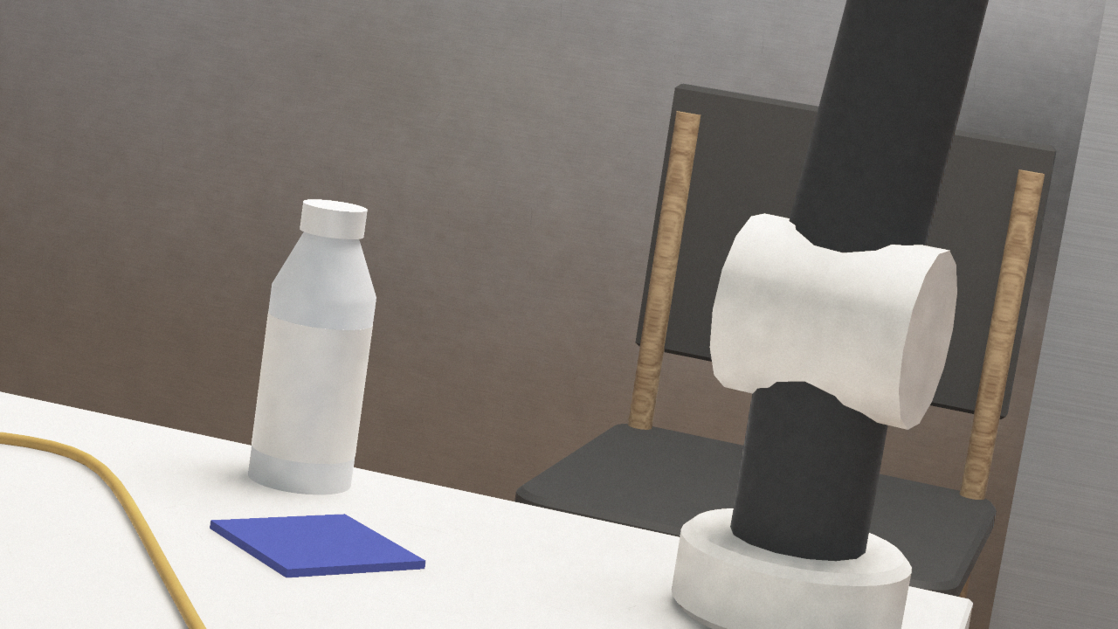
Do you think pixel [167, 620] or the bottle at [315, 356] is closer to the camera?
pixel [167, 620]

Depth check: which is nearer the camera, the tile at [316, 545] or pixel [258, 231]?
the tile at [316, 545]

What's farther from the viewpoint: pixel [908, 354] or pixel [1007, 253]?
pixel [1007, 253]

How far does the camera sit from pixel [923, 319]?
92.7 centimetres

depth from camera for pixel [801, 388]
93.7 centimetres

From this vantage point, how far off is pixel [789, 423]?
94.1 centimetres

